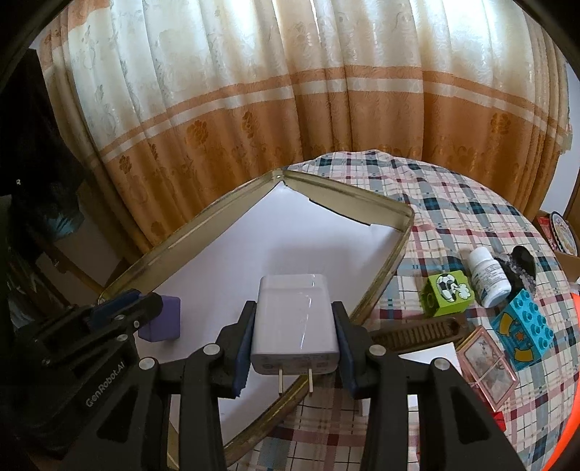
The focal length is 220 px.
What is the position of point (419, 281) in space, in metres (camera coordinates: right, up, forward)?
(0.125, -0.031, 0.192)

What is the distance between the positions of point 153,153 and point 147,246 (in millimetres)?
599

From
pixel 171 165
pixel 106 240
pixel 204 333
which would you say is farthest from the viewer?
pixel 106 240

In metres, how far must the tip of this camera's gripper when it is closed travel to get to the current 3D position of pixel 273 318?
0.031

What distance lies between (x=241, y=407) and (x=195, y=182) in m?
0.708

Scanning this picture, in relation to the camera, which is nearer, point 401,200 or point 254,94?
point 401,200

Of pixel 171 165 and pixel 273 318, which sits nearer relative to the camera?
pixel 273 318

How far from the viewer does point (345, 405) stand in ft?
0.431

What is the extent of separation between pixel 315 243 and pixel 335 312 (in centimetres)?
14.1

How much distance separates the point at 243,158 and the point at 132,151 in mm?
515

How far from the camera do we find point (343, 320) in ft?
0.322

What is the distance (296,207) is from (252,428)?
9.80 inches

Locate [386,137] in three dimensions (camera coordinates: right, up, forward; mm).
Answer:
(237, 281, 474)

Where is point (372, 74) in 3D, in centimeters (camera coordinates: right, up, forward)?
(18.5, 40.2, 36.8)

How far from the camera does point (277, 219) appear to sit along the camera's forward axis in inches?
10.84

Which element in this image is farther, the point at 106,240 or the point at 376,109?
the point at 106,240

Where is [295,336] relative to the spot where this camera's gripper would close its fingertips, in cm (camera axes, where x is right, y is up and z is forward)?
(0.0, -0.1, -3.8)

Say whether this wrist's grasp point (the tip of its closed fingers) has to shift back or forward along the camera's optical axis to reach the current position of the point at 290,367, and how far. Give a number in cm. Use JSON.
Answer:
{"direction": "back", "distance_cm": 4.0}

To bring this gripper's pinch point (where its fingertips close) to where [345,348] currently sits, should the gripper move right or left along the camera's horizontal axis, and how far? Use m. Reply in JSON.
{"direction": "right", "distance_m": 0.020}

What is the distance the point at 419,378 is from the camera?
0.062 m

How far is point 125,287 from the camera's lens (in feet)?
0.623

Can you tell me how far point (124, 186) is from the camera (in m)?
0.724

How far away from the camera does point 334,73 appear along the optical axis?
390 millimetres

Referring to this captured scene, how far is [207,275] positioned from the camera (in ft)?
0.756

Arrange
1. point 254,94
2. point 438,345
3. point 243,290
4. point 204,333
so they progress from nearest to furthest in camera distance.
point 438,345, point 204,333, point 243,290, point 254,94

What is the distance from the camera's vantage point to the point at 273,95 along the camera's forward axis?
1.553 ft

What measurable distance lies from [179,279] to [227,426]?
0.169 m
